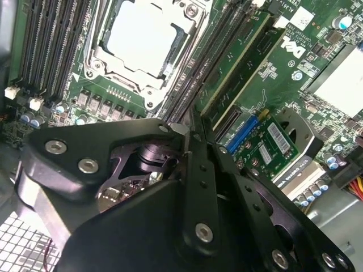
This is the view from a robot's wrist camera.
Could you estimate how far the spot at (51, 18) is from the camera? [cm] 16.5 cm
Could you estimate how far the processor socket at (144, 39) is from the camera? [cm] 16.5 cm
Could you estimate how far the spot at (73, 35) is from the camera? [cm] 17.1 cm
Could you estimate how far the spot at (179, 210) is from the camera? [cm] 7.2 cm
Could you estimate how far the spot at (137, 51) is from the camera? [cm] 17.0 cm
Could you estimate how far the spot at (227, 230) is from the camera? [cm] 7.8 cm
